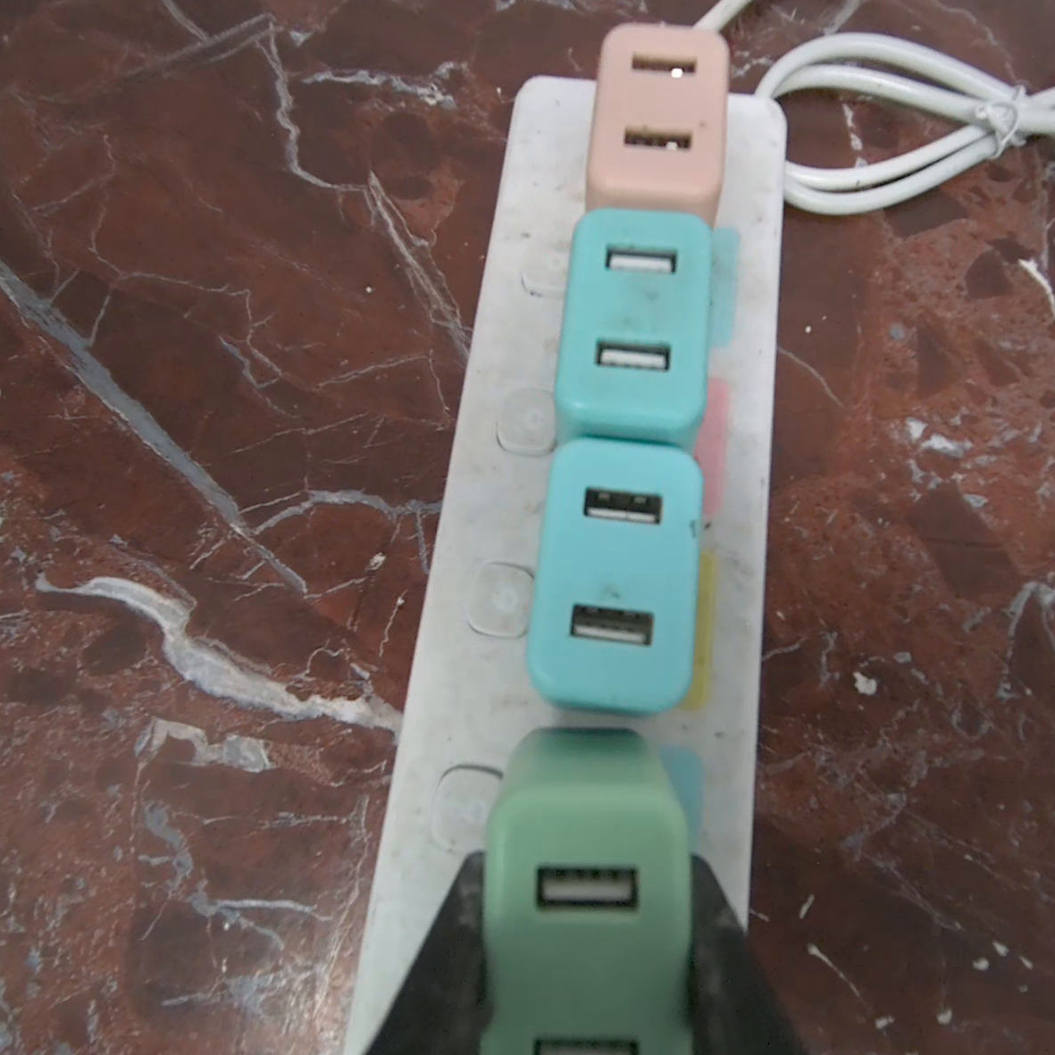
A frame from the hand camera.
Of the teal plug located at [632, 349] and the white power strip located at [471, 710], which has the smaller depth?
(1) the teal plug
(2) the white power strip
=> (1) the teal plug
